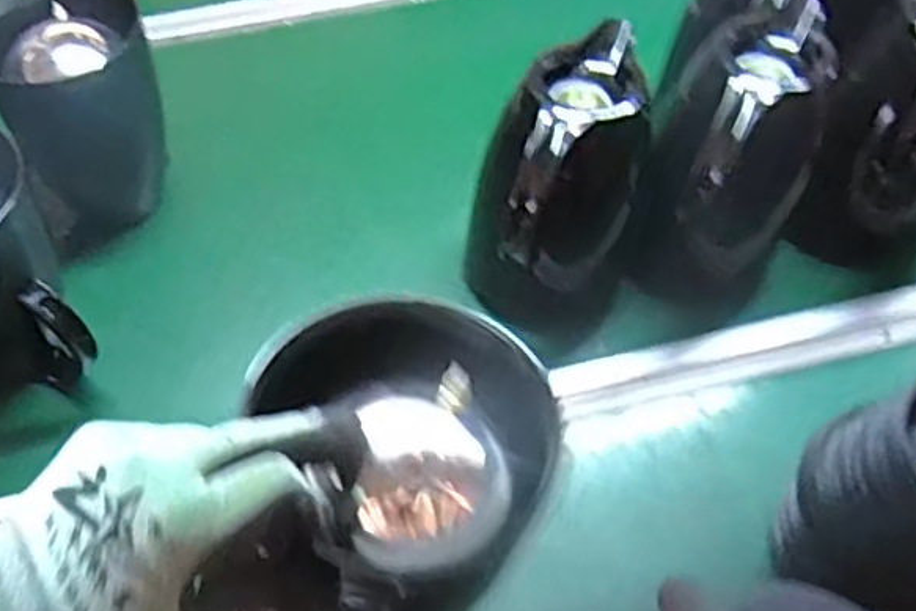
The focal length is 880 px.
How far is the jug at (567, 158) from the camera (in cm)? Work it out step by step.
Edge pixels: (608, 19), (537, 333)
True size ≈ 23.9 cm
Size in the image = √((608 - 537)² + (333 - 19)²) = 322 px
Depth = focal length · true size / size in the image = 880 · 23.9 / 322 = 65.3 cm
